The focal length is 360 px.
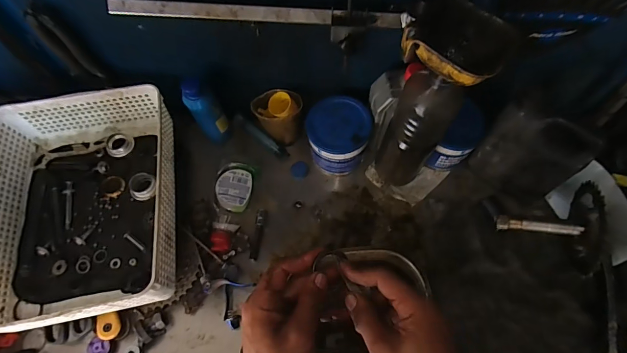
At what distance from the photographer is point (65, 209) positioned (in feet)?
1.871

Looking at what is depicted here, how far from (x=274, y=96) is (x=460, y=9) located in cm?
31.2

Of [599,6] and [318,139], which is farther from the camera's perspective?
[318,139]

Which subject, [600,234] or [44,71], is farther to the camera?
[44,71]

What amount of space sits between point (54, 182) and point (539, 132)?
2.366 feet

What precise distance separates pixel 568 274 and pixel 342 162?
39.5cm

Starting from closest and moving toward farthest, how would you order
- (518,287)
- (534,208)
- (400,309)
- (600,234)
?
(400,309), (600,234), (518,287), (534,208)

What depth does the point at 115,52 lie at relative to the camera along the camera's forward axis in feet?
1.814

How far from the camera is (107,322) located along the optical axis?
0.522 meters

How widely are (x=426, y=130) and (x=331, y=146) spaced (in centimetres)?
15.5

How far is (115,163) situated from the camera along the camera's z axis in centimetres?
60.5

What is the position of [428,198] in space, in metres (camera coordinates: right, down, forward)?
(0.198, 0.038, 0.604)

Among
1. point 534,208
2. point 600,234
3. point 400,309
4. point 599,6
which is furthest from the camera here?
point 534,208

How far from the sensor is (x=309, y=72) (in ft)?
1.874

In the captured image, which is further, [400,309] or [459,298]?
[459,298]

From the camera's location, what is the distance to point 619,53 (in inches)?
19.65

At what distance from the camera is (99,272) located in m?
0.533

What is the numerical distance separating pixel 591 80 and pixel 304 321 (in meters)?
0.576

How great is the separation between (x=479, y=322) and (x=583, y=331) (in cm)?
14.8

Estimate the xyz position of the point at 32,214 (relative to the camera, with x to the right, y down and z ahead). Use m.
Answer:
(-0.429, 0.058, 0.579)

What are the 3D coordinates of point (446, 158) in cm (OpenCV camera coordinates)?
(22.2, -3.1, 58.3)

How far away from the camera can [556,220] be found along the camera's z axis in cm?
58.2

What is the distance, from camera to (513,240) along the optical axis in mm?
567
